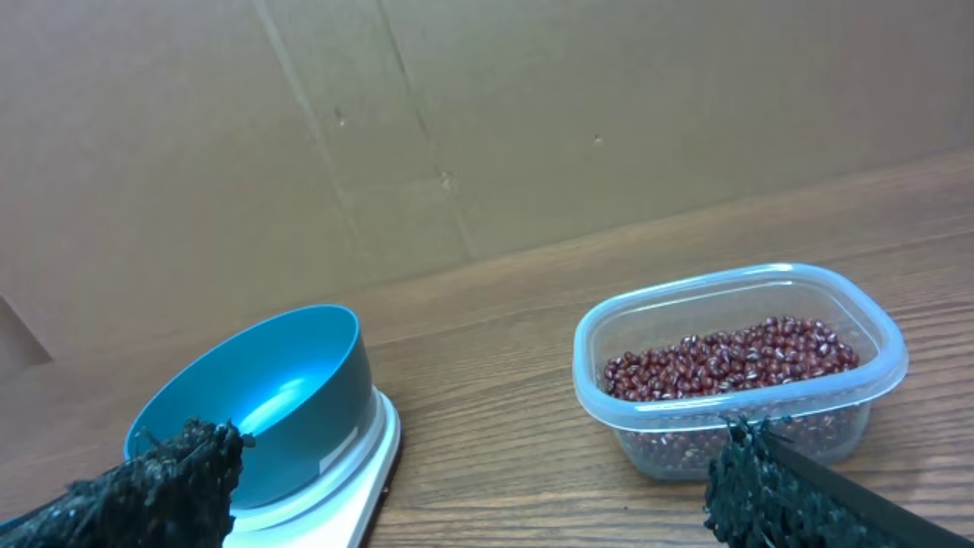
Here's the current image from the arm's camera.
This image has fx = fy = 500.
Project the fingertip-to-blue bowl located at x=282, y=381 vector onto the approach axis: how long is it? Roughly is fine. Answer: About 11 in.
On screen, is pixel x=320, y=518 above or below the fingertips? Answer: Pixel x=320, y=518 appears below the fingertips in the photo.
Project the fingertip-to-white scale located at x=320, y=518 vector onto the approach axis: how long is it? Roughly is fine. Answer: About 6 in.
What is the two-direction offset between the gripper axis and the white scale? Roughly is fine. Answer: Roughly 4 in left and 8 in down.
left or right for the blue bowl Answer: Left for the blue bowl.
